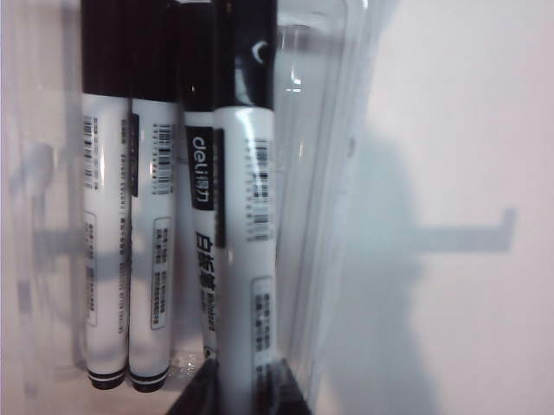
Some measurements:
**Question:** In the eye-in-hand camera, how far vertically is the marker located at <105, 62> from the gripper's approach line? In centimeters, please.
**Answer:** Up by 5.5cm

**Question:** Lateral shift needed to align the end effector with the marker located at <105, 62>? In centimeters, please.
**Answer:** Left by 4.8cm

